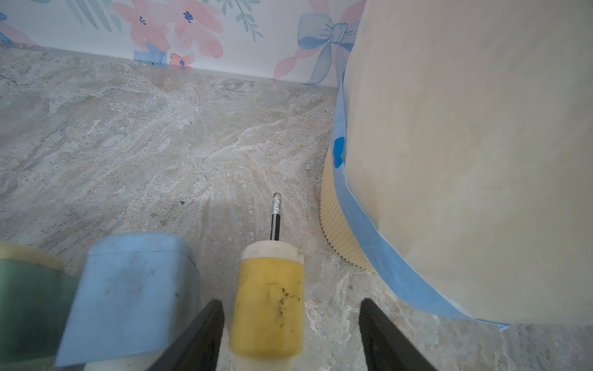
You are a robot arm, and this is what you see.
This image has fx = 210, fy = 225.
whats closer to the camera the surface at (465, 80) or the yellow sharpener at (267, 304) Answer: The surface at (465, 80).
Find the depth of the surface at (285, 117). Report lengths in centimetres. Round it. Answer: 33 centimetres.
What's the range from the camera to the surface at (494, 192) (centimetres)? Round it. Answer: 9 centimetres.
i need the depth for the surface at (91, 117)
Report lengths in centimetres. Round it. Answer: 26 centimetres.
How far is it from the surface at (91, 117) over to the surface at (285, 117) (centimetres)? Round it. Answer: 25 centimetres.
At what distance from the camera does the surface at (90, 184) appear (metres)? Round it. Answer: 0.22 metres.
